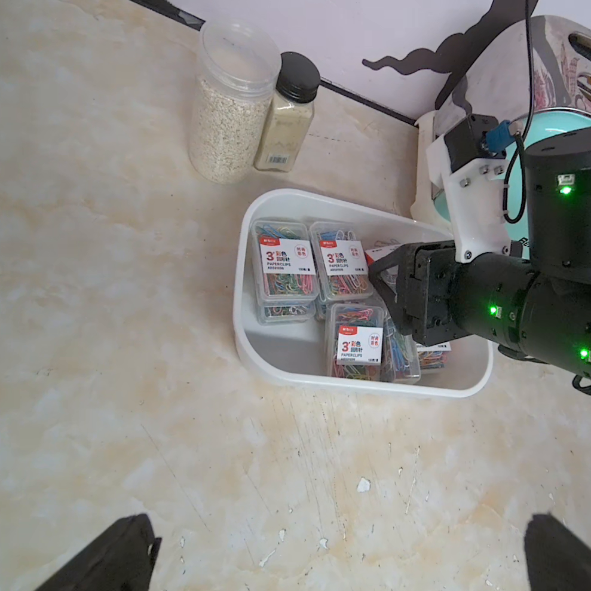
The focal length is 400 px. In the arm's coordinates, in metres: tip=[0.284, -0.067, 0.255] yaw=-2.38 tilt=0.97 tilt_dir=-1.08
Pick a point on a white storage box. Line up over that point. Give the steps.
White storage box: at (299, 377)
Where the gripper would land: (211, 527)
Error right in the image: about 0.043 m
Error up in the image: about 0.093 m
Image right, in the arm's axes = (cos(yaw), sin(yaw)) = (cos(-2.38), sin(-2.38)) = (-0.724, -0.690)
Image up, in the arm's axes = (-sin(yaw), cos(yaw)) = (0.690, -0.724)
Move = error right * image right + error up * image up = 0.043 * (-0.724, -0.690) + 0.093 * (0.690, -0.724) = (0.033, -0.097) m
Goal = tip + move = (0.284, -0.067) + (0.033, -0.097) = (0.317, -0.164) m
Length of the move = sqrt(0.033^2 + (-0.097)^2) = 0.102 m
Lined up already (within 0.02 m)? 0.102 >= 0.02, so no
